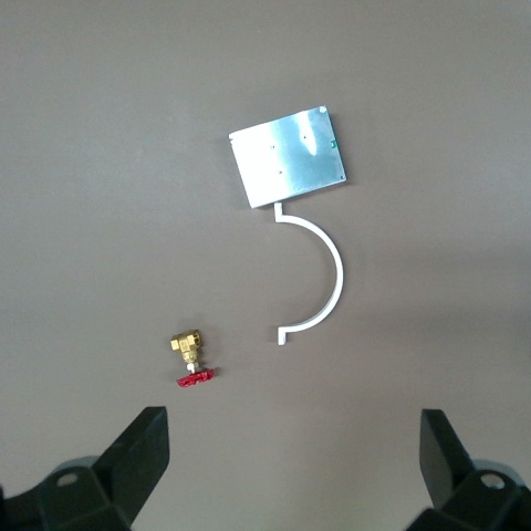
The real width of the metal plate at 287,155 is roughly 12.8 centimeters.
